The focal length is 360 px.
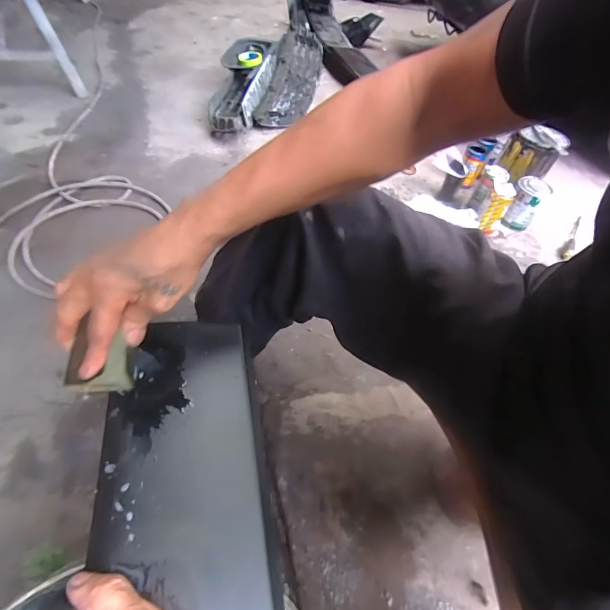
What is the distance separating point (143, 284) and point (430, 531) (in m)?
0.606

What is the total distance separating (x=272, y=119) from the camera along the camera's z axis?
4.515ft

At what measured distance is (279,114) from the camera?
1408 millimetres

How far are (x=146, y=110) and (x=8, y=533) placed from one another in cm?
143.9

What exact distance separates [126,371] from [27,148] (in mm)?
1346

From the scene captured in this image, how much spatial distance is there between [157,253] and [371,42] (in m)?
2.151

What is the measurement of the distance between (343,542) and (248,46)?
1.679 metres

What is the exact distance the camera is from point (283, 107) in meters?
1.444

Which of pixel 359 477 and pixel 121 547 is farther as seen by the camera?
pixel 359 477

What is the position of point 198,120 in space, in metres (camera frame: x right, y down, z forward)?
(-0.421, -0.727, 1.425)

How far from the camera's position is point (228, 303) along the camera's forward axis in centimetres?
53.3

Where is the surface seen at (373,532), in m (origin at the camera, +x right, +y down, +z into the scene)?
(0.111, 0.369, 0.586)

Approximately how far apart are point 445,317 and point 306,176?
0.219 m

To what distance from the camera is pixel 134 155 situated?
125.0 centimetres

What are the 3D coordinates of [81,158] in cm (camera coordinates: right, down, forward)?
(-75.9, -49.6, 122.5)

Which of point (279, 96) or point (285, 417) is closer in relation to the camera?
point (285, 417)

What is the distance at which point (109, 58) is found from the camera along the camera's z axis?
1779 millimetres

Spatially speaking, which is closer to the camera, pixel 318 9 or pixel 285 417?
pixel 285 417

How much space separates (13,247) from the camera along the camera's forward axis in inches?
37.11

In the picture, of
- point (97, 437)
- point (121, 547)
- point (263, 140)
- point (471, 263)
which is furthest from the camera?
point (263, 140)

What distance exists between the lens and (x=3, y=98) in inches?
56.74

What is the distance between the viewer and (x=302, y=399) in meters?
0.698

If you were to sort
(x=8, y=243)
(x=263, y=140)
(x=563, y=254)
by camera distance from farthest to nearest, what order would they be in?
(x=263, y=140), (x=563, y=254), (x=8, y=243)
